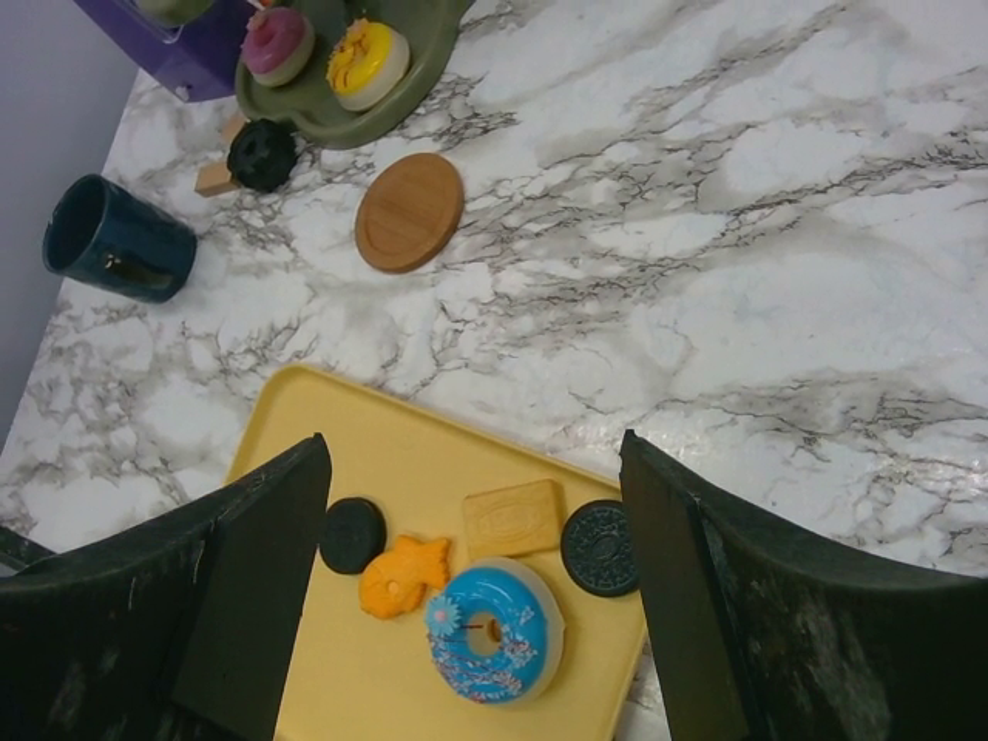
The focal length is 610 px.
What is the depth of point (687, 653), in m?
0.099
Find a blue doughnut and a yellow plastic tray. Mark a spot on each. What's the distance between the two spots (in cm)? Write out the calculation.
Blue doughnut: at (499, 590), depth ~ 29.0 cm
Yellow plastic tray: at (365, 683), depth ~ 34.6 cm
Offset across the image ~ 10.7 cm
Depth offset = 34.6 - 29.0 = 5.6 cm
Straight-line distance = sqrt(offset across the image**2 + depth offset**2) = sqrt(10.7**2 + 5.6**2) = 12.1 cm
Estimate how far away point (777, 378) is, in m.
0.285
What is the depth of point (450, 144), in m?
0.430
